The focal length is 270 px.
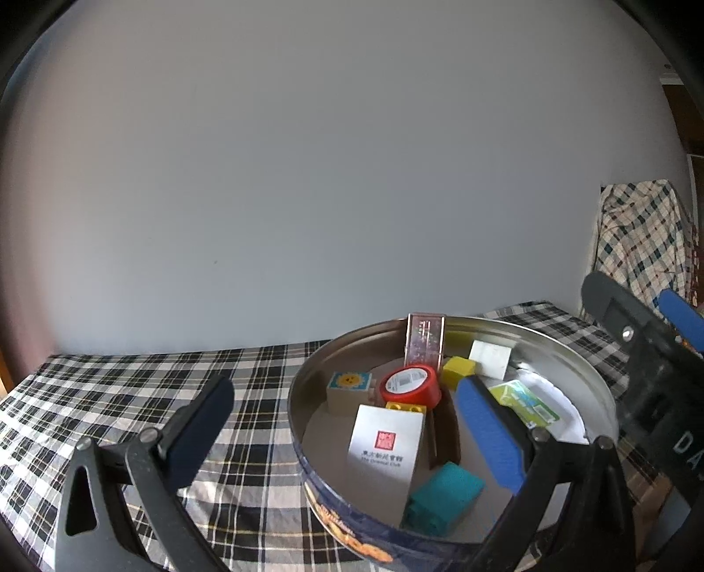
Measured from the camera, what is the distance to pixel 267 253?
0.367 metres

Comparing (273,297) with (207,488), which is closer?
(207,488)

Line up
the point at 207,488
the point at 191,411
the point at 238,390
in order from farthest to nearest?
the point at 238,390 > the point at 207,488 > the point at 191,411

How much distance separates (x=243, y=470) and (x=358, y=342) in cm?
17.2

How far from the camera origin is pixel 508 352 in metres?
0.248

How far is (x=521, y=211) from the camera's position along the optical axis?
15.67 inches

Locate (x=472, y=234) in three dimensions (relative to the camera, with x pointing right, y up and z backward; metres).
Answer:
(0.212, 0.111, -0.399)

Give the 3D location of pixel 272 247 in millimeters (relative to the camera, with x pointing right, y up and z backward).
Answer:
(-101, 77, -365)

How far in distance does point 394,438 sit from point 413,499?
0.040 metres

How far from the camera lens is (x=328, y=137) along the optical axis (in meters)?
0.327

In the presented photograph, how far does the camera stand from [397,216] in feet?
1.230

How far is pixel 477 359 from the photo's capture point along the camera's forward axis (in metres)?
0.266

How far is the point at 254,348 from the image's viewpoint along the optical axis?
0.396m

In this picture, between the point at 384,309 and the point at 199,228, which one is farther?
the point at 384,309

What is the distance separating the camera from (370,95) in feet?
1.016

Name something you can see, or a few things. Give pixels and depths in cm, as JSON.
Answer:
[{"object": "pink box", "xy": [424, 339], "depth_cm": 27.6}, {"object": "plain pale wall", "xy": [307, 175], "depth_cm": 34.1}, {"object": "red tape roll", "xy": [411, 385], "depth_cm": 21.9}, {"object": "white charger", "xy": [490, 359], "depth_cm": 25.7}, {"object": "teal block", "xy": [442, 495], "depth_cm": 11.6}, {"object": "white card box", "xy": [385, 448], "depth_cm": 13.4}]

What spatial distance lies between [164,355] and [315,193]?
356 mm

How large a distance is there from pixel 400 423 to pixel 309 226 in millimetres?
294
